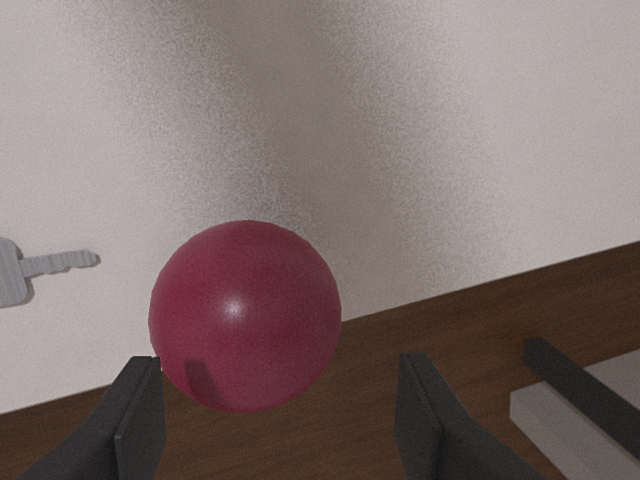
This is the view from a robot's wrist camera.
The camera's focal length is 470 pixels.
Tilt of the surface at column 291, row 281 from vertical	40°
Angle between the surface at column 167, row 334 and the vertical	34°
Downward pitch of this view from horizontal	64°
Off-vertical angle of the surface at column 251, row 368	81°
